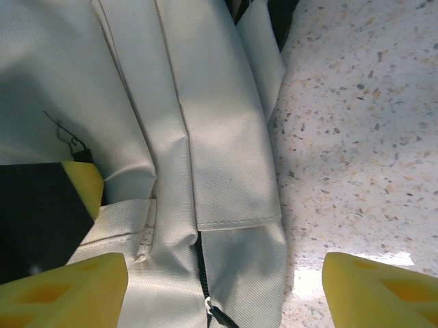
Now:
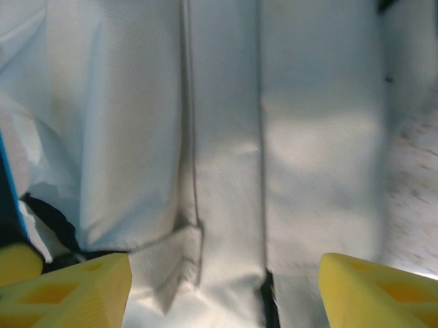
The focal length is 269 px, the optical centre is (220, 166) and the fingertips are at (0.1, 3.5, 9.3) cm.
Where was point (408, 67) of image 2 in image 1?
[263, 67]
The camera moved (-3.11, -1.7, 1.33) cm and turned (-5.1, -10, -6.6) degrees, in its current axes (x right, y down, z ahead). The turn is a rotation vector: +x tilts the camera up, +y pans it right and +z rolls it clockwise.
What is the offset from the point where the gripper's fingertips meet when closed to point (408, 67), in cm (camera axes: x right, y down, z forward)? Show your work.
Match in image 1: (263, 67)
Lens distortion: small
With the camera's turn undone = (263, 67) rotated by (5.1, 10, 6.6) degrees = (330, 42)
Shift in x = 330 − 408 = -78 px
Pixels from centre = 330 − 220 = 110 px
Depth = (focal length × move right − pixels from centre × move ahead) / shift = (269 × (-3.11) − 110 × 1.33) / (-78) = (-836.59 − 146.3) / (-78) = -982.89 / (-78) = 12.6 cm
Right of the camera = (x − centre x) × depth / focal length = (408 − 220) × 12.6 / 269 = 8.8 cm
Down from the camera = (y − centre y) × depth / focal length = (67 − 166) × 12.6 / 269 = -4.6 cm
Offset = (right, down, depth) − fingertips = (8.8, -4.6, 12.6) − (0.1, 3.5, 9.3) = (8.7, -8.1, 3.3) cm
Between the fingers? no
